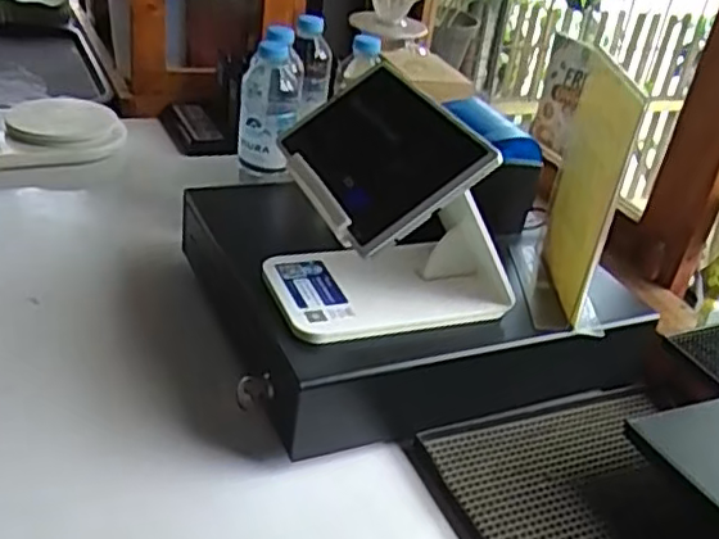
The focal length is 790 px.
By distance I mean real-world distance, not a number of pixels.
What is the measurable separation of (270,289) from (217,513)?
189 millimetres

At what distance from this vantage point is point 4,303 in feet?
2.517

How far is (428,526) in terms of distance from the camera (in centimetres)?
59.4

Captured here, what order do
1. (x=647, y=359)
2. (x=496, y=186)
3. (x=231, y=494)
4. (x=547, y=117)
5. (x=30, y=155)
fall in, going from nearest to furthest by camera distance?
(x=231, y=494)
(x=647, y=359)
(x=496, y=186)
(x=30, y=155)
(x=547, y=117)

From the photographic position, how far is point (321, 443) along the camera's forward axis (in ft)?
2.054

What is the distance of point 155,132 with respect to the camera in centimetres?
122.5

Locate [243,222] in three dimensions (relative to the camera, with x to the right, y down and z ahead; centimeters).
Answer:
(-12.3, -5.0, 84.0)

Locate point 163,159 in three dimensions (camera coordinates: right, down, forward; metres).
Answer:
(-0.276, -0.155, 1.118)

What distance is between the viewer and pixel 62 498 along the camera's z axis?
2.001ft

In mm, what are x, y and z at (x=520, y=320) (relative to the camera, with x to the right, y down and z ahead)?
(147, 46, 718)

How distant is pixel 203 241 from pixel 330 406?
0.319 metres

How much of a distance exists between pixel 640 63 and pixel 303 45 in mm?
2077

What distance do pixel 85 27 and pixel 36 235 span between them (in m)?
0.798

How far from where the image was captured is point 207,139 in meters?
1.156

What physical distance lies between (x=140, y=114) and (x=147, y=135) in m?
0.058

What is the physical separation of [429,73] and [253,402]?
0.487m

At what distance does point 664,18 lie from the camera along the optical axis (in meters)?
2.593

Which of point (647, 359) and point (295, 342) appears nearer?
point (295, 342)

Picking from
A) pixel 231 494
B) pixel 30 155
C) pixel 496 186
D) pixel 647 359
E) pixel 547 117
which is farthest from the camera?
pixel 547 117

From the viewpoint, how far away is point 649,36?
2634mm

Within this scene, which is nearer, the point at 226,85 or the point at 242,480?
the point at 242,480

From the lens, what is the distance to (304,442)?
61.2 cm

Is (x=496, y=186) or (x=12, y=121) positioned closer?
(x=496, y=186)
